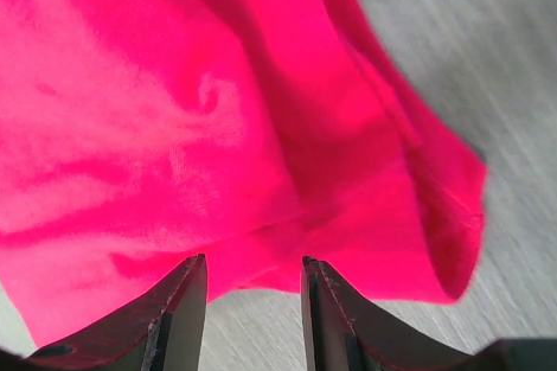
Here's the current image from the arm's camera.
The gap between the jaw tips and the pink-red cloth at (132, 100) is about 8.9 centimetres.
